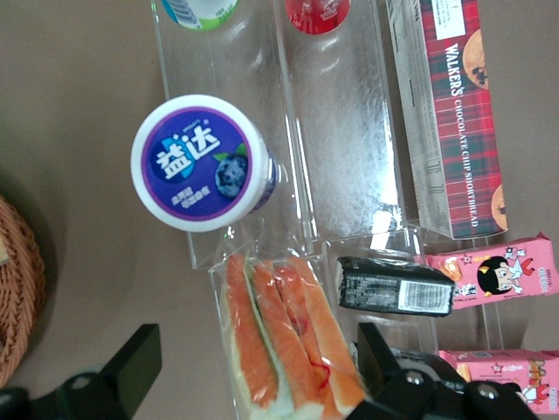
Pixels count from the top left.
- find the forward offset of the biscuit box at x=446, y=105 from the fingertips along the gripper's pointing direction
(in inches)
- 4.1 in
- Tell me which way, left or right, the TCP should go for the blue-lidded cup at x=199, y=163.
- Left
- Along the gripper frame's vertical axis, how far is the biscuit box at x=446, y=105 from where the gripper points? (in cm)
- Up 11.7 cm
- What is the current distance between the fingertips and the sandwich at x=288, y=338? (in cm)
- 1.8 cm
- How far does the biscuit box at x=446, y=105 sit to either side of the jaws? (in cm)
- Right 12.8 cm
